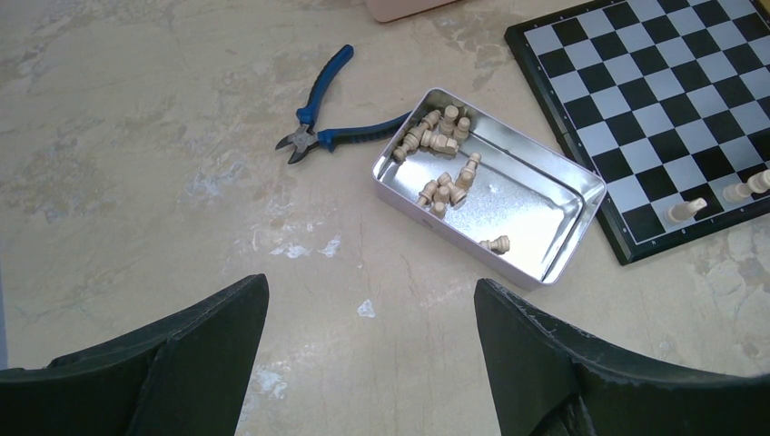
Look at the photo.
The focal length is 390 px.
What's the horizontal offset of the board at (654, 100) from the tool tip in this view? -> Right by 28.6cm
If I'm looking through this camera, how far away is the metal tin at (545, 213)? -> 39.5cm
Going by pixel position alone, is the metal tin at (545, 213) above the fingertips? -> Yes
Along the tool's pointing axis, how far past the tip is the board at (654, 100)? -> 28.7cm
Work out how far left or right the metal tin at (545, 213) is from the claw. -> Right by 16.4cm
